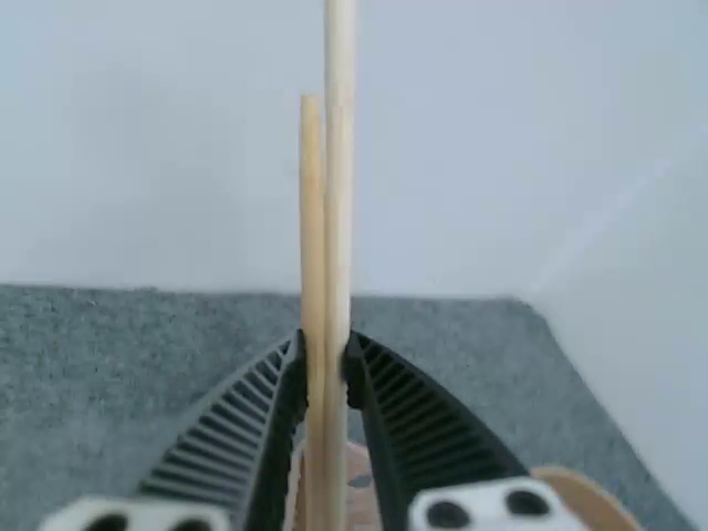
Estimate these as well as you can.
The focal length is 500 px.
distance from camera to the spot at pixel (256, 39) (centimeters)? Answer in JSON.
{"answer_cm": 24}
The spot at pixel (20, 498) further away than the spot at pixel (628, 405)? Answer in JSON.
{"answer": false}
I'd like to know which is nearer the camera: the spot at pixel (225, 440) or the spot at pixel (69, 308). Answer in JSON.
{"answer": "spot at pixel (225, 440)"}
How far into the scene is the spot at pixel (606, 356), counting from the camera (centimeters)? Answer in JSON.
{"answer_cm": 48}
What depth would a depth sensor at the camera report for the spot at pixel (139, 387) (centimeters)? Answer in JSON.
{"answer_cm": 27}
